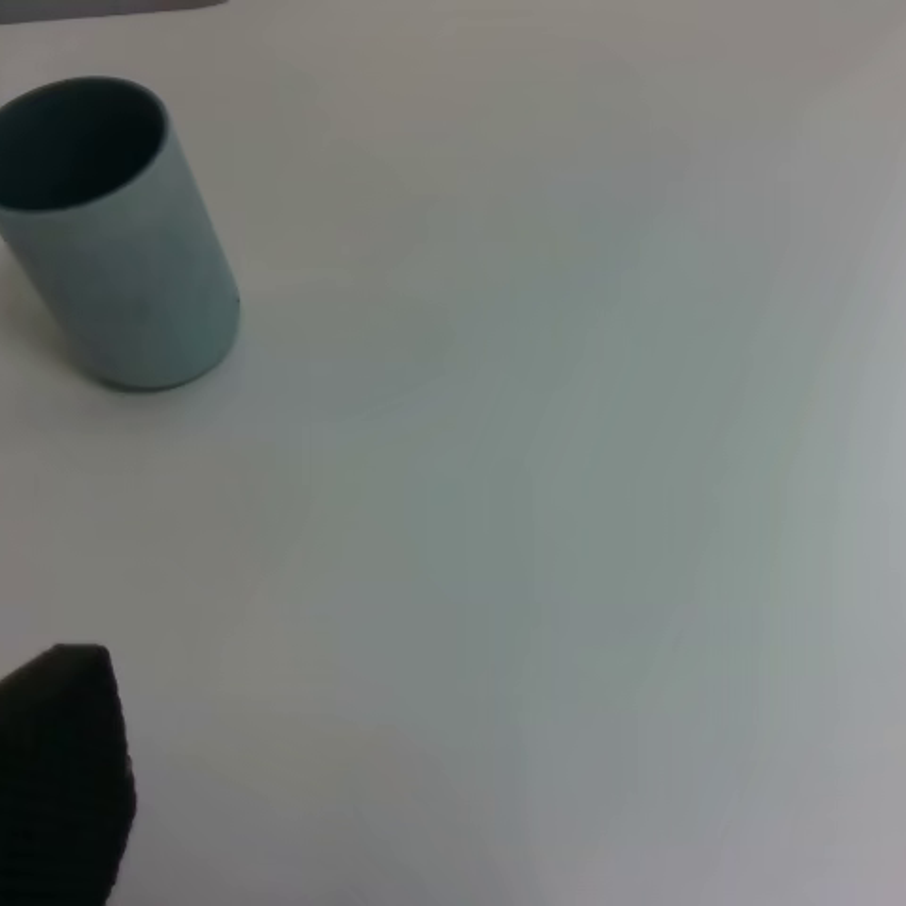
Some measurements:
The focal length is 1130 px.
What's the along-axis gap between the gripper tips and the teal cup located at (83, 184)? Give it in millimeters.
Approx. 336 millimeters
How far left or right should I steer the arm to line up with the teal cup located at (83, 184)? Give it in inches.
7 inches left
